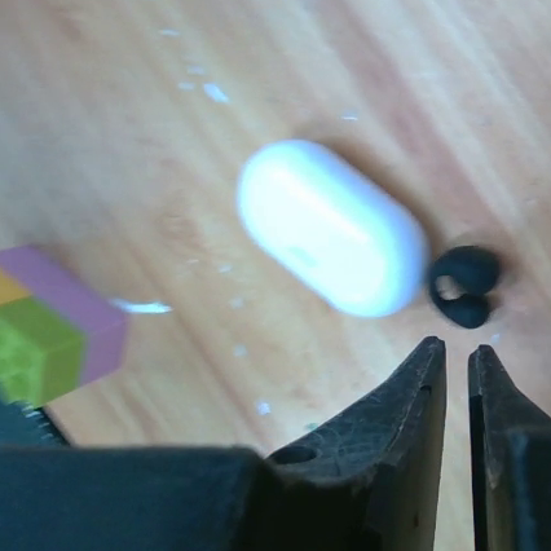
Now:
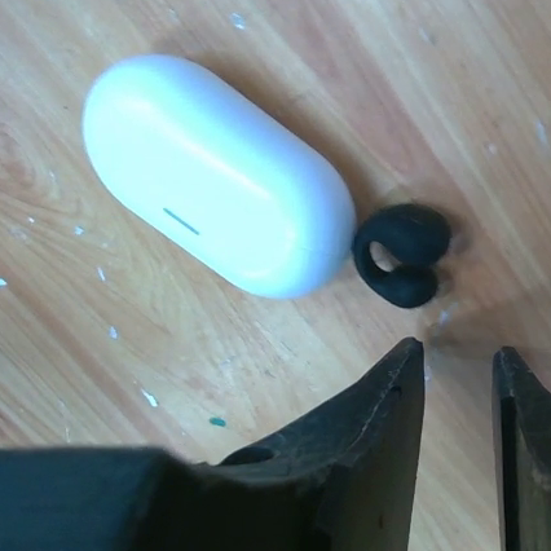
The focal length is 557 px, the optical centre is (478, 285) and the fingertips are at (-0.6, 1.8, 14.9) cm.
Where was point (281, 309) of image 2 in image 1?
[369, 330]
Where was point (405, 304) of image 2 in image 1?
[464, 326]
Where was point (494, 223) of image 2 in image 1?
[536, 261]
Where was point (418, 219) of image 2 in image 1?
[476, 257]
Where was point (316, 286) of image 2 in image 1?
[398, 309]
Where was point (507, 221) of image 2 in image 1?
[545, 259]
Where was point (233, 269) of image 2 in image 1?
[337, 293]
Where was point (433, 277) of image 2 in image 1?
[487, 304]
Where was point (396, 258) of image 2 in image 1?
[460, 287]
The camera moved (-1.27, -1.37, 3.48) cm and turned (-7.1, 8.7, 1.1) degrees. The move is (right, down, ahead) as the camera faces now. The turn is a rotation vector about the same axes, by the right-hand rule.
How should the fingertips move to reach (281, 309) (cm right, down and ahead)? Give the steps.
Same point in image 1: (369, 330)
Lens distortion: small
Without the rotation = (369, 330) rotated by (7.1, -8.7, -1.1) degrees = (278, 264)
Parallax in y = 264 - 309 = -45 px
Pixels from centre = 264 - 285 = -21 px
Depth = (focal length * move down - pixels from centre * move ahead) / parallax = (557 * (-1.37) - (-21) * 3.48) / (-45) = (-763.09 - (-73.08)) / (-45) = -690.01 / (-45) = 15.3 cm
Right of the camera = (x - centre x) * depth / focal length = (281 - 478) * 15.3 / 557 = -5.4 cm
Down from the camera = (y - centre y) * depth / focal length = (309 - 285) * 15.3 / 557 = 0.7 cm
Offset = (right, down, depth) - fingertips = (-5.4, 0.7, 15.3) - (-0.6, 1.8, 14.9) = (-4.8, -1.1, 0.4) cm
Would the fingertips close on that exact spot? maybe
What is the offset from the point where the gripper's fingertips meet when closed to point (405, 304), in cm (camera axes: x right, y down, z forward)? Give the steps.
Same point in image 1: (464, 326)
Lens distortion: small
Without the rotation = (464, 326) rotated by (7.1, -8.7, -1.1) degrees = (379, 258)
Parallax in y = 258 - 304 = -46 px
Pixels from centre = 258 - 285 = -27 px
Depth = (focal length * move down - pixels from centre * move ahead) / parallax = (557 * (-1.37) - (-27) * 3.48) / (-46) = (-763.09 - (-93.96)) / (-46) = -669.13 / (-46) = 14.5 cm
Right of the camera = (x - centre x) * depth / focal length = (405 - 478) * 14.5 / 557 = -1.9 cm
Down from the camera = (y - centre y) * depth / focal length = (304 - 285) * 14.5 / 557 = 0.5 cm
Offset = (right, down, depth) - fingertips = (-1.9, 0.5, 14.5) - (-0.6, 1.8, 14.9) = (-1.3, -1.3, -0.4) cm
Would the fingertips close on that exact spot? maybe
